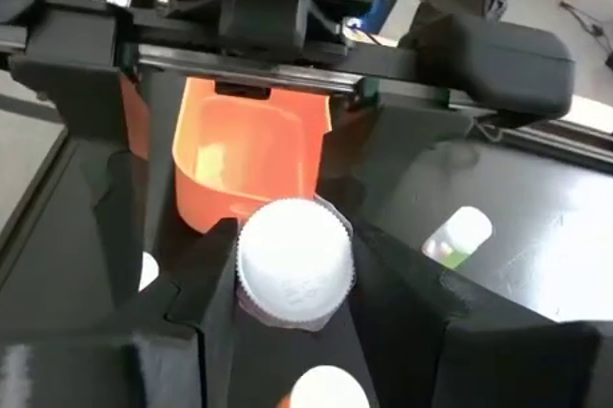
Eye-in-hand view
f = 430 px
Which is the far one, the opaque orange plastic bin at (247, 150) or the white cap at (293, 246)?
the opaque orange plastic bin
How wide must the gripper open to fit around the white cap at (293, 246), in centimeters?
2.4cm
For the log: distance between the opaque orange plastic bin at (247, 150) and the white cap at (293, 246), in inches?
13.6in
